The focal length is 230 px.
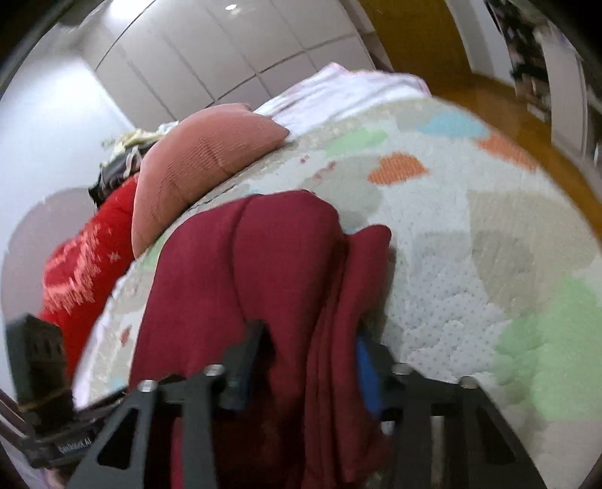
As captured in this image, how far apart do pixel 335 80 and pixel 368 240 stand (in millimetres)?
863

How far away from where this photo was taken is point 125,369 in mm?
249

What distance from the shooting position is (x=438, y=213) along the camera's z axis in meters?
0.15

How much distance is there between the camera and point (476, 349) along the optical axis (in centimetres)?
9.1

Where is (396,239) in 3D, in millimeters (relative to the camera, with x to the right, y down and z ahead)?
(68, -21, 158)

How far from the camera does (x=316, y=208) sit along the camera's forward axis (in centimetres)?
14.4

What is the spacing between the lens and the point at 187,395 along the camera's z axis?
6.2 centimetres

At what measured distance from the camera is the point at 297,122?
1.594 ft

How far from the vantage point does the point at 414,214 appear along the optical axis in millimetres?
161

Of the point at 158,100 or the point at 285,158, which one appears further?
the point at 158,100

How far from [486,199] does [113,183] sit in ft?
3.83

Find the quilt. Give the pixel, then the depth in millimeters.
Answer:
[470,233], 128 millimeters

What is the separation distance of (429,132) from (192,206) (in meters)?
0.43

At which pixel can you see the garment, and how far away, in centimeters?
(263, 271), 13.2 centimeters

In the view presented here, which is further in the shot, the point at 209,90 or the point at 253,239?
the point at 209,90

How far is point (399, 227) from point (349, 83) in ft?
2.19

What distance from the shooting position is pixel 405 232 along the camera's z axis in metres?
0.16

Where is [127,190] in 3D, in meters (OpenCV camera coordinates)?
(-0.549, -0.245, 0.552)

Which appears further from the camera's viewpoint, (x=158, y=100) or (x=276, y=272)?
(x=158, y=100)
